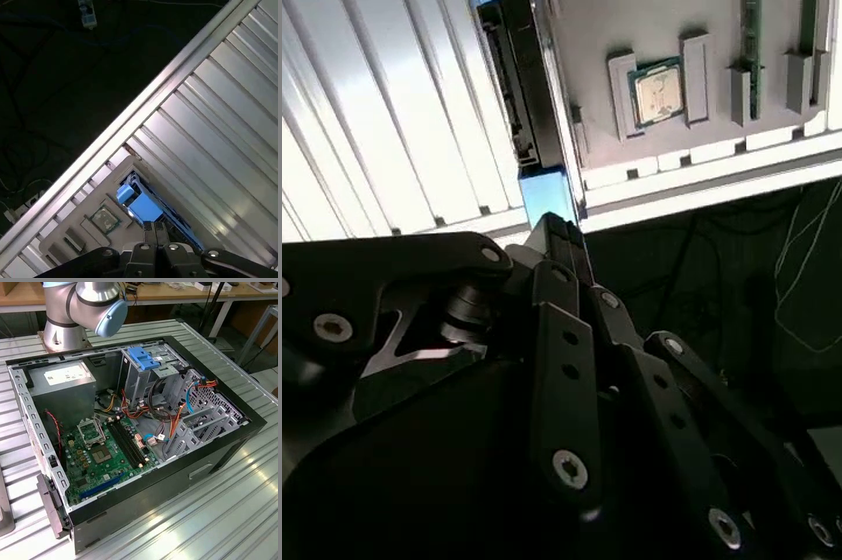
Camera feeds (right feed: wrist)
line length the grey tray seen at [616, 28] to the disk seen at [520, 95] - 16 cm
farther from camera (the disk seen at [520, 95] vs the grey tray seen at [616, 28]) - the grey tray
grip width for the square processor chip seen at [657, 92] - 3 cm
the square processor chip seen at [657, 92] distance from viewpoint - 31 cm
